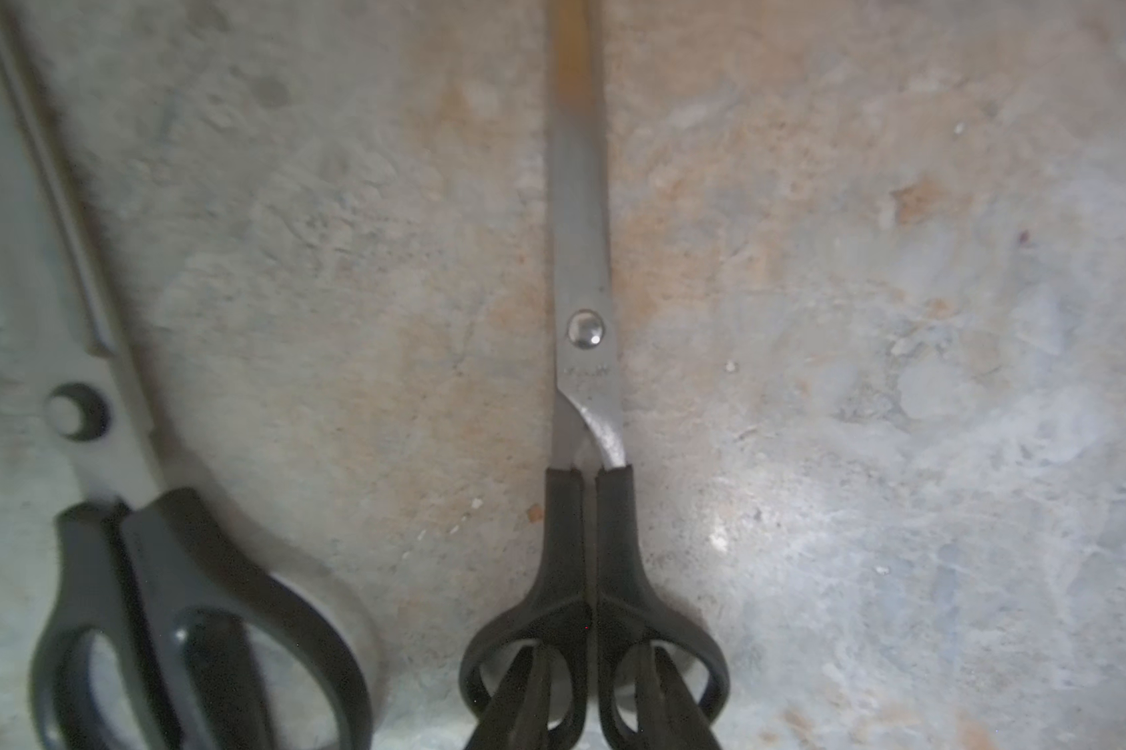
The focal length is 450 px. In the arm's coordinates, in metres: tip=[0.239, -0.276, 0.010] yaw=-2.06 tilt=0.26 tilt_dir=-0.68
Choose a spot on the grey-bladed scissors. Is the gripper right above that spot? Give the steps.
Grey-bladed scissors: at (586, 376)
Spot straight below the gripper: (601, 651)
Gap right in the image ≈ -0.002 m
Gap up in the image ≈ 0.055 m
Image right, in the arm's axes = (cos(yaw), sin(yaw)) = (cos(-2.06), sin(-2.06)) = (-0.470, -0.883)
Image up, in the arm's axes = (-sin(yaw), cos(yaw)) = (0.883, -0.470)
Move = gap right × image right + gap up × image up = -0.002 × (-0.470, -0.883) + 0.055 × (0.883, -0.470) = (0.050, -0.024) m
Target = tip + move = (0.239, -0.276) + (0.050, -0.024) = (0.289, -0.300) m
Distance to move = √(0.050² + (-0.024)²) = 0.055 m
Lined up (within 0.02 m)? 0.055 ≥ 0.02, so no
